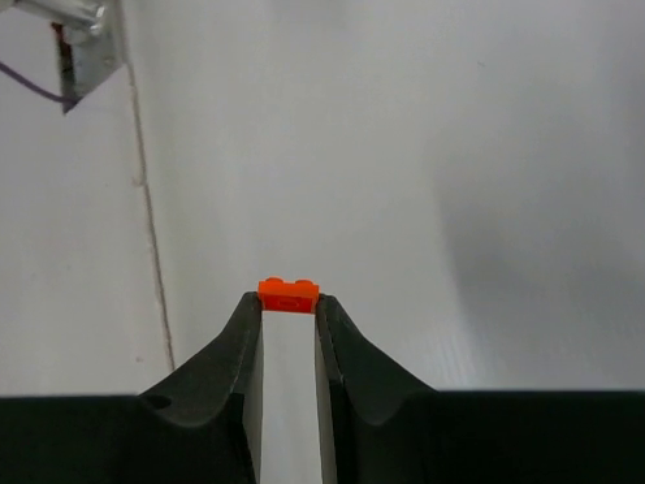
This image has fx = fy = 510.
Query: Tell me the distance between the camera and pixel x=470, y=237. (Unit: cm) Return JSON.
Result: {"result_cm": 29.3}
Query: whats closer to the camera pixel x=61, y=135 or pixel x=237, y=17
Return JSON.
Result: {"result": "pixel x=237, y=17"}
Query: Quick one: depth of pixel x=371, y=224? (Unit: cm) Return JSON.
Result: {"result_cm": 33.2}
Query: Distance between pixel x=470, y=237 and pixel x=371, y=224 please
(Unit: cm) Return JSON.
Result: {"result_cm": 6.5}
Query: How much further away from here is pixel x=50, y=337 than pixel x=473, y=255? (Unit: cm) Return JSON.
Result: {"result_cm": 27.8}
Query: Compute the depth of pixel x=433, y=228 in camera coordinates. (Unit: cm) Return JSON.
Result: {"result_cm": 30.7}
Query: How far apart, point to point, are pixel x=473, y=255 and pixel x=61, y=135? (Unit: cm) Return JSON.
Result: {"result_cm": 49.1}
